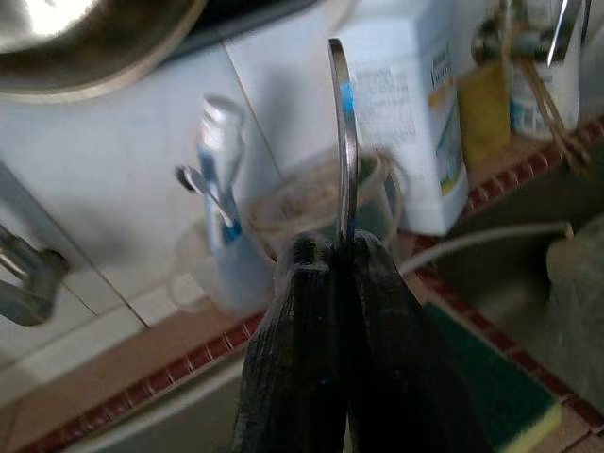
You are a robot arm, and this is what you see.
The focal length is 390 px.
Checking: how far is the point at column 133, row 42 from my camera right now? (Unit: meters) 0.238 m.
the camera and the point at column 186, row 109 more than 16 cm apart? Yes.
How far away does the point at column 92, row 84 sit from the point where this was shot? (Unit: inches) 9.8 in.
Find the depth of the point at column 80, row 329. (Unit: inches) 14.0 in.
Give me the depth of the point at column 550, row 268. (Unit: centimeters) 35.5 cm.
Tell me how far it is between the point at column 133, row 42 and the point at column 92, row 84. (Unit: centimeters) 4.1 cm.
